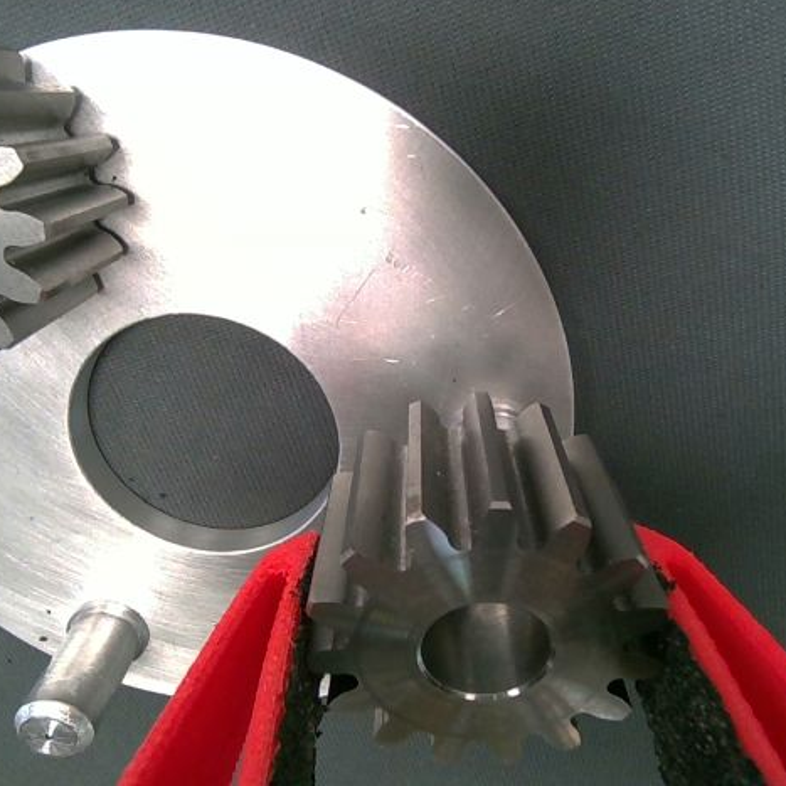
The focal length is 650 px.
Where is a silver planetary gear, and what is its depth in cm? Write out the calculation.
Location: (487, 593)
Edge pixels: (320, 549), (664, 613)
Size in the image = √((664 - 320)² + (613 - 549)²) = 350 px
Physical size ≈ 4.1 cm
Depth = focal length · physical size / size in the image = 650 · 4.1 / 350 = 7.6 cm
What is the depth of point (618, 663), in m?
0.078
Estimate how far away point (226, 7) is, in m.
0.099
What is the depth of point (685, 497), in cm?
13.5
